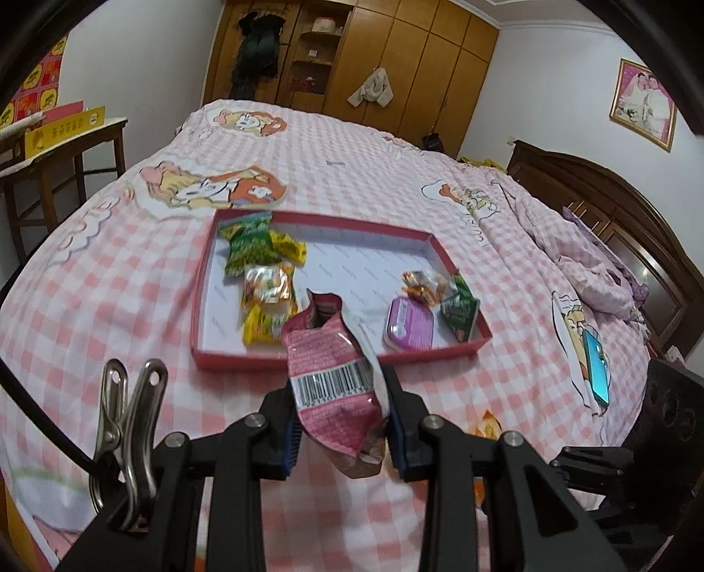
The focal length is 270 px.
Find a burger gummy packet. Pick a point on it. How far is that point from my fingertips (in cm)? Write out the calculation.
Where the fingertips would meet: pixel (340, 370), depth ≈ 13.1 cm
Burger gummy packet: pixel (338, 384), depth ≈ 8.6 cm
Forward = object depth − fingertip depth = 8.6 − 13.1 = -4.5 cm
Right of the fingertips ≈ 0.0 cm
Down from the fingertips ≈ -0.7 cm
Distance = √(forward² + right² + down²) = √((-4.5)² + 0.0² + (-0.7)²) = 4.6 cm
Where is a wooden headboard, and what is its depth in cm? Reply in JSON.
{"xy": [546, 173], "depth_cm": 140.1}
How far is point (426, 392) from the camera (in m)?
0.22
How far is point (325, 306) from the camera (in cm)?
11.2
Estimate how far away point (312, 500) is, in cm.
14.2
